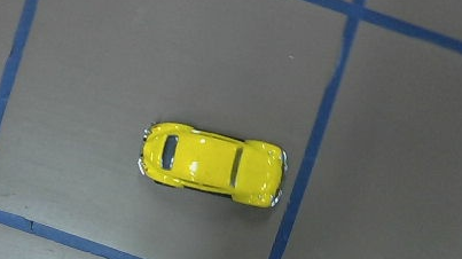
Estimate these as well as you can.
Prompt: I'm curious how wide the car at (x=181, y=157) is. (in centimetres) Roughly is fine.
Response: 4

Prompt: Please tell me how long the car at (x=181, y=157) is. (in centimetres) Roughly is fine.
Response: 11

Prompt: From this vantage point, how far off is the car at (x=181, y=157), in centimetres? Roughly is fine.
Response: 38

